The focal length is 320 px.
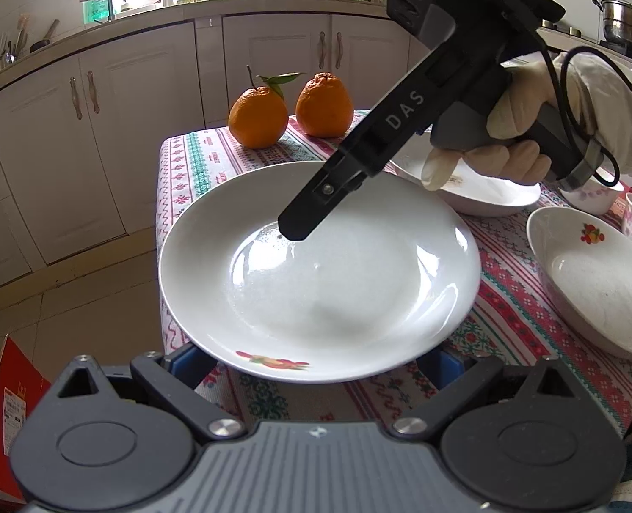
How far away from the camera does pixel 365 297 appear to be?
6.80 inches

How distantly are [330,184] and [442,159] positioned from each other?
0.08m

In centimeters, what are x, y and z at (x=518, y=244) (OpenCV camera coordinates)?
(18.5, -1.2, 24.5)

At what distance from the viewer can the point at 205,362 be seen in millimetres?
119

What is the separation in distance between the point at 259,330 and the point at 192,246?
0.06 meters

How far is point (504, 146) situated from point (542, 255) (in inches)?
4.50

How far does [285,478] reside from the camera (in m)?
0.04

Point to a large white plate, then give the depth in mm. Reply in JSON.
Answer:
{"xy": [321, 272], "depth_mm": 185}

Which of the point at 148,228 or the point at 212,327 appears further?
the point at 148,228

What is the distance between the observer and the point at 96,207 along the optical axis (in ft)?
2.93

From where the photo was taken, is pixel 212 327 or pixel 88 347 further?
pixel 88 347

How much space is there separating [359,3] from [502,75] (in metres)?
1.06

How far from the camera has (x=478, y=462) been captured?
4.4 cm

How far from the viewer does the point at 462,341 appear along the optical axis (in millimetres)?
169

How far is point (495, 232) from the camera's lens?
0.26m

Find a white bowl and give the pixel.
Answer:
[597,281]

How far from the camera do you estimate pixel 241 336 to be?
0.14m

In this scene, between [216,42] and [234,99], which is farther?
[234,99]

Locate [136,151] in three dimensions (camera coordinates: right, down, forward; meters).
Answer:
(-0.587, -0.344, 0.870)
